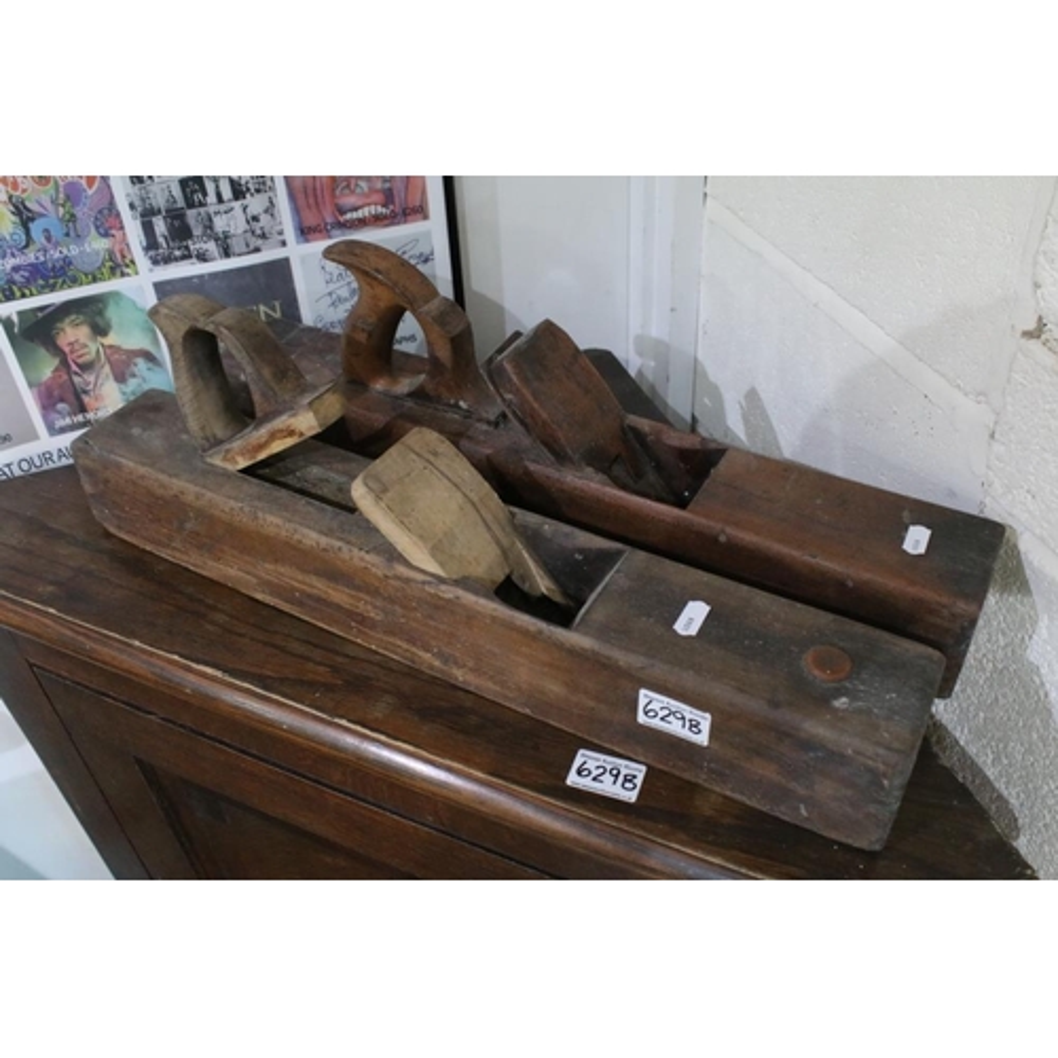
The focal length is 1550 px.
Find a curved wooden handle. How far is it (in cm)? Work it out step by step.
Position in the image: (261, 373)
Opposite edges: (157, 303), (297, 441)
Span in the image = sqrt((297 - 157)**2 + (441 - 303)**2) = 197 px
Real span ~ 12.5 cm
Distance = focal length * real span / span in the image = 1550 * 12.5 / 197 = 98.4 cm
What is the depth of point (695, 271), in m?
1.22
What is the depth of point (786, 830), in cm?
86.6
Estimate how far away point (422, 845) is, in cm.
97.6
